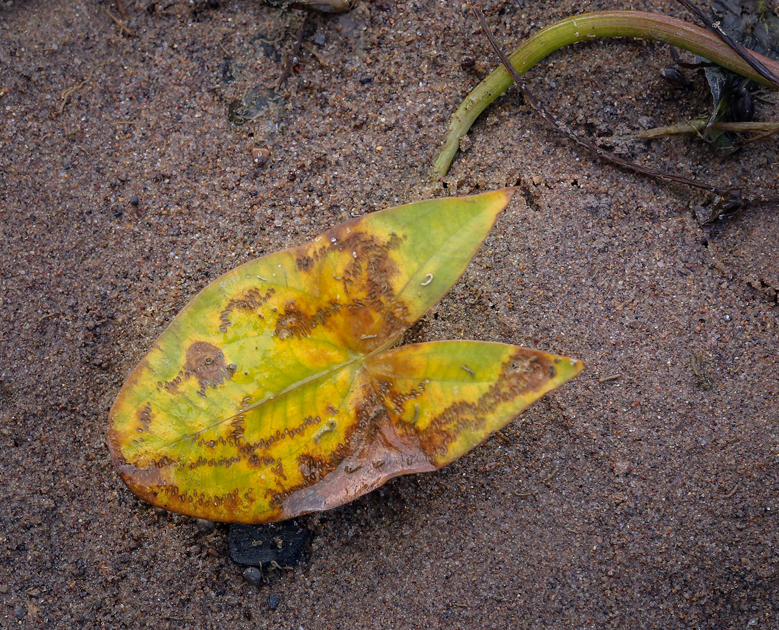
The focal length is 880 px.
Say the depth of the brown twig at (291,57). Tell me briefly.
Roughly 25.1cm from the viewpoint.
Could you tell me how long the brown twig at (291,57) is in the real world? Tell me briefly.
About 2.3cm, I think.
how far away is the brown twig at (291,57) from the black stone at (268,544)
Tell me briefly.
Just about 13.5cm.
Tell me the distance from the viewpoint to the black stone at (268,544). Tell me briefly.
Estimated at 23.3cm.
